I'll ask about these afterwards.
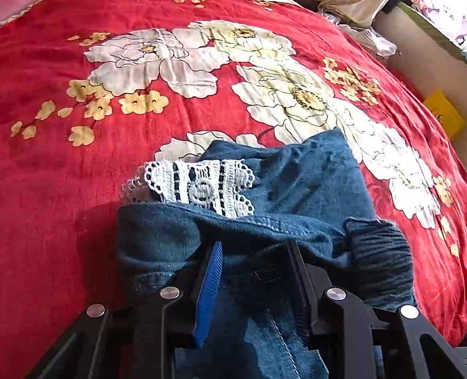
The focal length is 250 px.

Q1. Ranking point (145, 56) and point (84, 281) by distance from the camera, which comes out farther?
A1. Point (145, 56), it's more distant.

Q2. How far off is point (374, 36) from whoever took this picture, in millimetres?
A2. 1097 millimetres or so.

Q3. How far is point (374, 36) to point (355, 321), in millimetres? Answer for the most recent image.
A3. 1625 millimetres

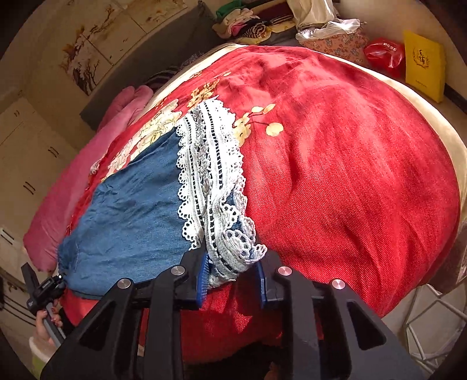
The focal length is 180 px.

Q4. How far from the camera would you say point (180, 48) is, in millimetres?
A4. Depth: 1451 millimetres.

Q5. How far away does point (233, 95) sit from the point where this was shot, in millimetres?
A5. 228 millimetres.

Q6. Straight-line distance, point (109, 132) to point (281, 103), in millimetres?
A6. 1032 millimetres or so.

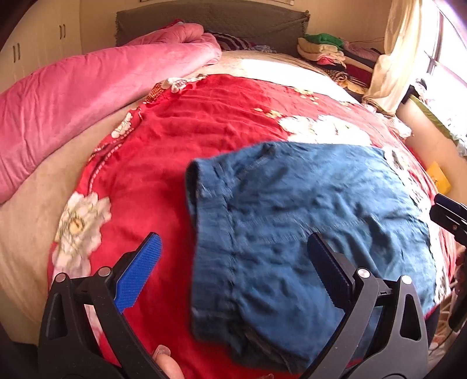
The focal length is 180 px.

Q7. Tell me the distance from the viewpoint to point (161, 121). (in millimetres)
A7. Roughly 300 millimetres.

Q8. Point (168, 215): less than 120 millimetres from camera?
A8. No.

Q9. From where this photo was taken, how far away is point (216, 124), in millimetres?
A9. Roughly 308 millimetres.

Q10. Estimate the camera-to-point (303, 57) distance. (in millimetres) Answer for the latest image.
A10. 1428 millimetres, roughly.

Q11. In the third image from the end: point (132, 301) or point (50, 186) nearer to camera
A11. Point (132, 301) is closest.

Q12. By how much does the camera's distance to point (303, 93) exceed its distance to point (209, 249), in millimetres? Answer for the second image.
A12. Just about 52 millimetres.

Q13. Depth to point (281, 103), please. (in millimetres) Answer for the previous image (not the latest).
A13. 163 millimetres from the camera.

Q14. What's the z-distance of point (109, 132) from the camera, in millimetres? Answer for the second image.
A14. I'd say 818 millimetres.

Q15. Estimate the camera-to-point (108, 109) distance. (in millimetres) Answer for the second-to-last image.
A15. Looks like 1208 millimetres.

